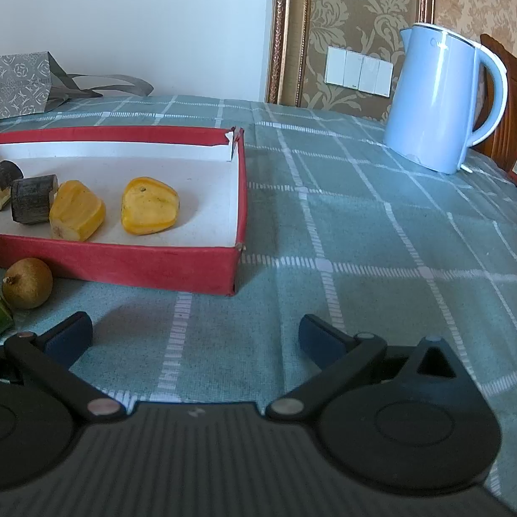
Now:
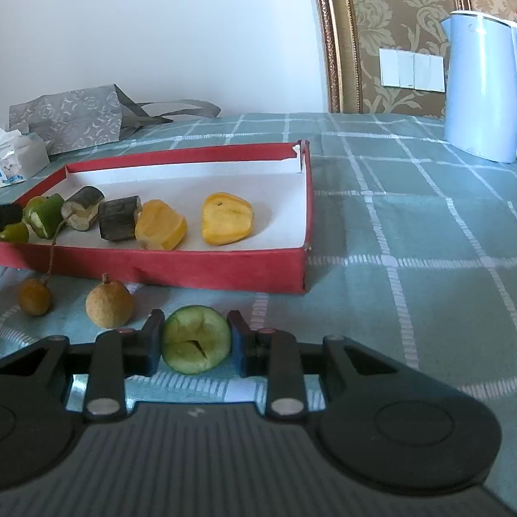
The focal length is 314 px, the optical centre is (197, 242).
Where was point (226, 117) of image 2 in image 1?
[158, 97]
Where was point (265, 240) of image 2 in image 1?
[190, 232]
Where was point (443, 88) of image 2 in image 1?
[388, 93]
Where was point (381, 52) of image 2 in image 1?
[330, 50]
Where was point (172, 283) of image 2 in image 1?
[87, 277]
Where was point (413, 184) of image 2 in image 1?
[350, 185]
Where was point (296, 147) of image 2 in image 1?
[229, 134]
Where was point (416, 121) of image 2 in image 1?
[355, 121]
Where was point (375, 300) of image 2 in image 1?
[308, 307]
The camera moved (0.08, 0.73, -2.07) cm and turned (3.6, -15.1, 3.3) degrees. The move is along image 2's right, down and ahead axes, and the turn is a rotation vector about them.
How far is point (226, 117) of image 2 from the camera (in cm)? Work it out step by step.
In image 1: (158, 97)
Lens distortion: too large to triangulate
Estimated depth ≈ 60.5 cm
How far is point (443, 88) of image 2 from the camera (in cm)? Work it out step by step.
In image 1: (388, 93)
Lens distortion: too large to triangulate
Estimated depth ≈ 48.6 cm
